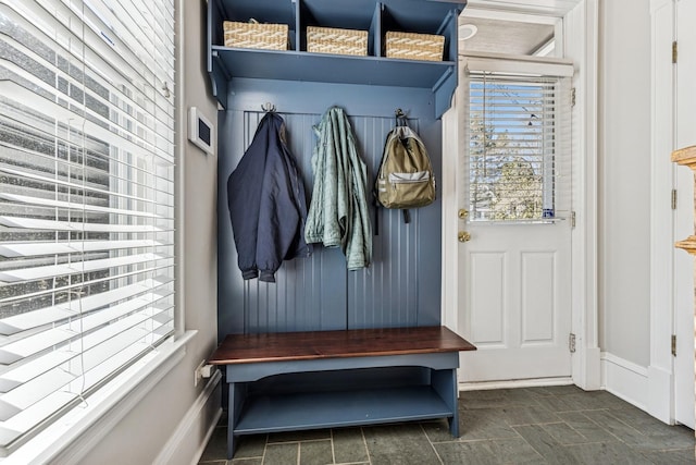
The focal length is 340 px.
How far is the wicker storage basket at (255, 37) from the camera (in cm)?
156.2
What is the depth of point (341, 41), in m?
1.625
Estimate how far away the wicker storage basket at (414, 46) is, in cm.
167.3
